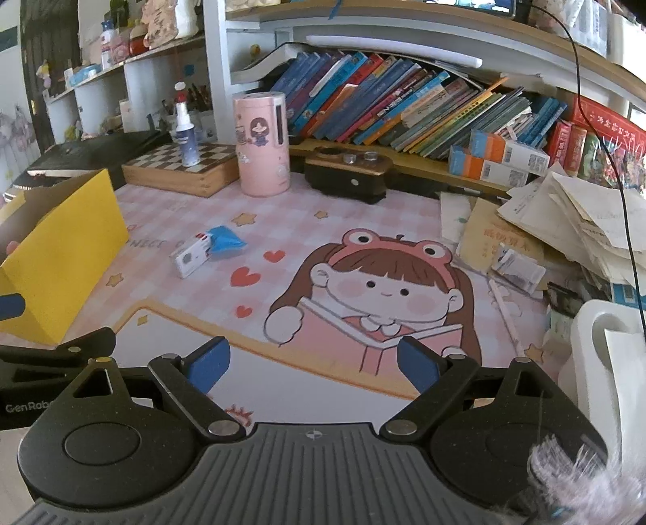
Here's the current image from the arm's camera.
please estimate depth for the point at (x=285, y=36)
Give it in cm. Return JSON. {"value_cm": 64}
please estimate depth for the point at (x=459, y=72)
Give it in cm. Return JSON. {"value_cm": 41}
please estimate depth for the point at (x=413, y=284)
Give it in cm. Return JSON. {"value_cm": 32}
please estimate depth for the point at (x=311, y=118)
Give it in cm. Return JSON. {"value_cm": 58}
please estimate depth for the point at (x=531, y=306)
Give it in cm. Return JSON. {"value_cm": 28}
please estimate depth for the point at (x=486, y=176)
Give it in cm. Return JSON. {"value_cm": 45}
